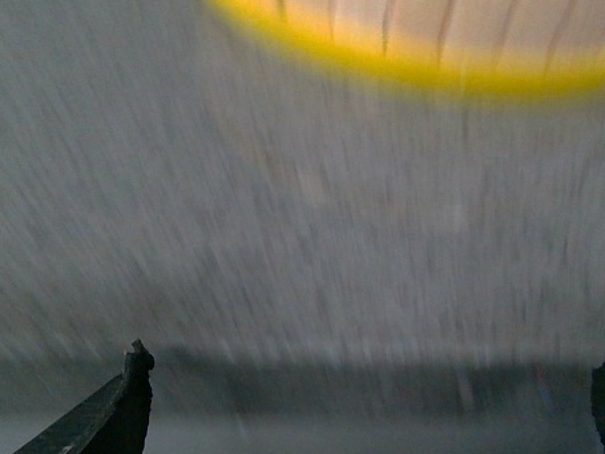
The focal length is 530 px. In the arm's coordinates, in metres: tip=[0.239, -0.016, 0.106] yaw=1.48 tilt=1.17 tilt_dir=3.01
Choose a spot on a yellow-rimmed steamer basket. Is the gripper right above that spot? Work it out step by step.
Yellow-rimmed steamer basket: at (476, 19)
Going straight down, the gripper lands at: (362, 391)
Offset right in the image ≈ 0.035 m
Offset up in the image ≈ 0.106 m
Image right, in the arm's axes = (cos(yaw), sin(yaw)) = (cos(1.48), sin(1.48)) = (0.091, 0.996)
Image up, in the arm's axes = (-sin(yaw), cos(yaw)) = (-0.996, 0.091)
Move = offset right · image right + offset up · image up = 0.035 · (0.091, 0.996) + 0.106 · (-0.996, 0.091) = (-0.102, 0.045) m
Target = tip + move = (0.239, -0.016) + (-0.102, 0.045) = (0.137, 0.029) m
Length of the move = √((-0.102)² + 0.045²) = 0.111 m
Lined up (within 0.02 m)? 0.111 ≥ 0.02, so no
